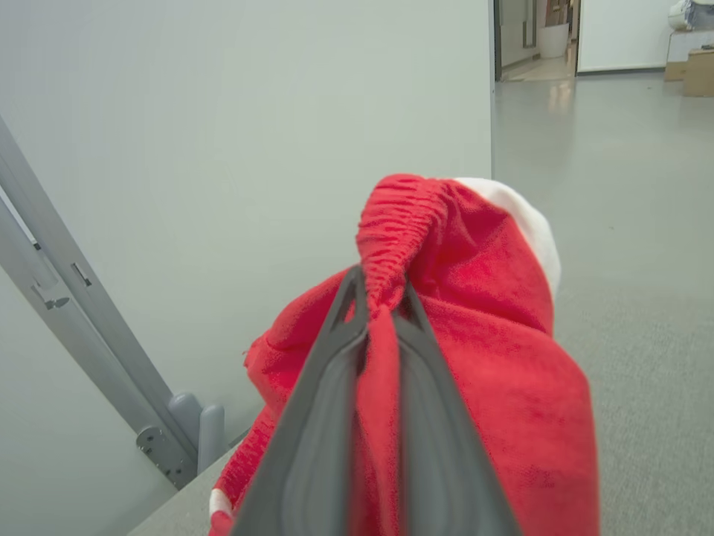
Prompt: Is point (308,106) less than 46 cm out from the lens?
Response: no

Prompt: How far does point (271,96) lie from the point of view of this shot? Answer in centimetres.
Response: 55.4

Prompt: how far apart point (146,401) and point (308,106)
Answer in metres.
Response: 0.528

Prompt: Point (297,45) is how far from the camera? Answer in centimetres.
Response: 55.6

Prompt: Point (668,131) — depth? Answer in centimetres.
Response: 203.5

